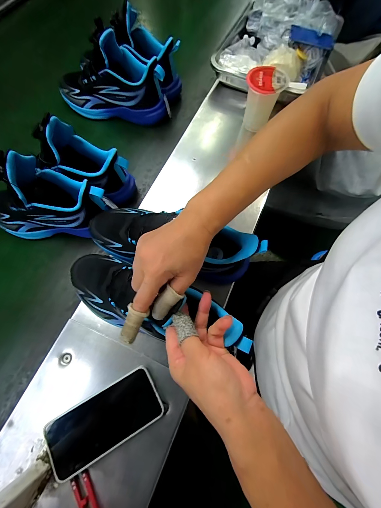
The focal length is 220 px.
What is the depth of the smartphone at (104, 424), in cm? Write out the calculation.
Edge pixels: (49, 458), (157, 391)
Physical size across the line of sight ≈ 18.4 cm
Apparent size = sqrt((157 - 49)^2 + (458 - 391)^2) = 127 px
Distance = focal length * physical size / apparent size = 220 * 18.4 / 127 = 31.9 cm
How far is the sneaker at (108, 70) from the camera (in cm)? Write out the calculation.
Edge pixels: (63, 76), (164, 76)
Physical size across the line of sight ≈ 23.9 cm
Apparent size = 164 - 63 = 101 px
Distance = focal length * physical size / apparent size = 220 * 23.9 / 101 = 52.1 cm
